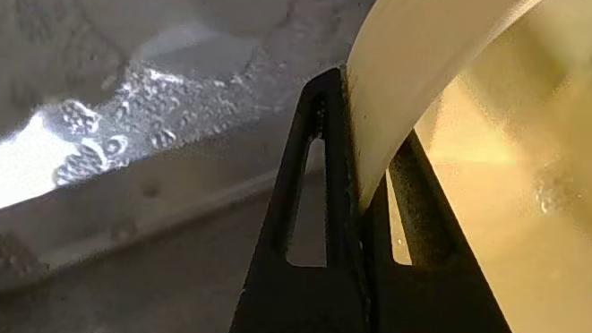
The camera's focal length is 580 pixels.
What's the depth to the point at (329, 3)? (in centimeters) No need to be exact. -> approximately 49 cm
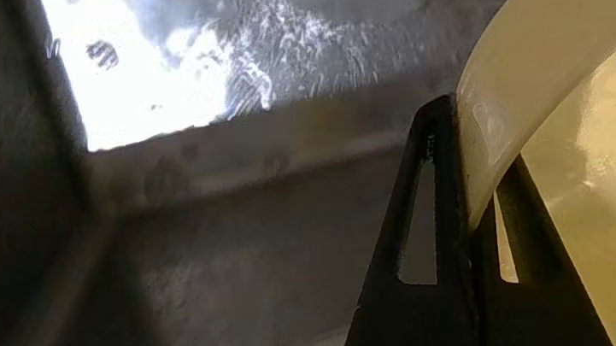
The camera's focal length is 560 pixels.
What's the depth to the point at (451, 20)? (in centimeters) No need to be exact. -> approximately 45 cm
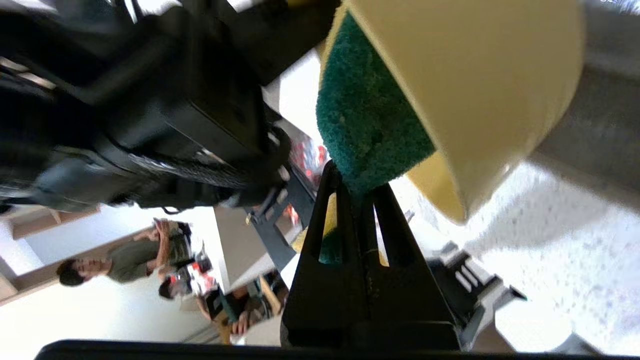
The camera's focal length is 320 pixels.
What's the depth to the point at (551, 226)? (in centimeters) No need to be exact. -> approximately 20 cm
